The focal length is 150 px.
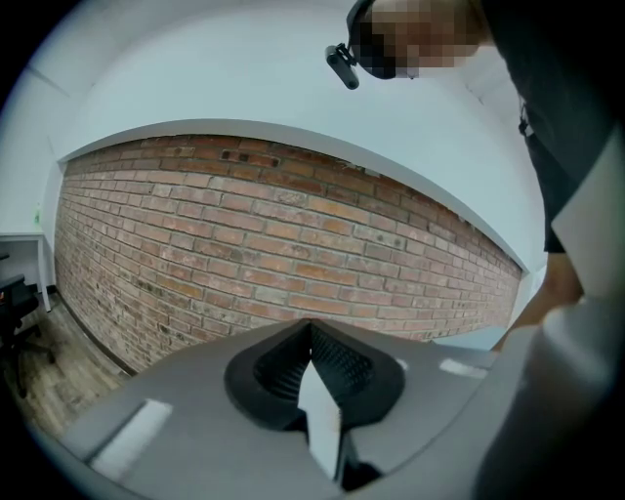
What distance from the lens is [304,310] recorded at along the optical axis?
19.45 inches

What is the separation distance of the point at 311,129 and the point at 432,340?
108.8 cm

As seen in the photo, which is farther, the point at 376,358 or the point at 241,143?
the point at 241,143

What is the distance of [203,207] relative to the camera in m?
0.435

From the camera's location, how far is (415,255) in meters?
0.545

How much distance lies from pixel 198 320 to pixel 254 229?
416mm

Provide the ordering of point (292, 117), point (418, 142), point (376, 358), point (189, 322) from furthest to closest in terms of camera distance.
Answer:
point (189, 322), point (418, 142), point (292, 117), point (376, 358)

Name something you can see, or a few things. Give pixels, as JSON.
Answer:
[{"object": "white packet", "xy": [320, 420]}]

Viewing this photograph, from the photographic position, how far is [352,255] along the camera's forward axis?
50.8cm

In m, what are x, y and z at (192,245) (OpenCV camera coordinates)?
(-0.416, -0.011, 0.435)

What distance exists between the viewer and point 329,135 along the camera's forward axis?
0.340 meters

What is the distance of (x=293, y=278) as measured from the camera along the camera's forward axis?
48.5cm

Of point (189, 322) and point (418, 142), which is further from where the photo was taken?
point (189, 322)

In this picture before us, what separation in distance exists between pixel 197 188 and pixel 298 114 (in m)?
0.418

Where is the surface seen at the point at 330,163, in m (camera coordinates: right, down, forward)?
(0.068, -0.306, 0.482)

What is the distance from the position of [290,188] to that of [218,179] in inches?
10.30

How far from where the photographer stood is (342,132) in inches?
13.49

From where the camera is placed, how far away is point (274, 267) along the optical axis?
475 millimetres
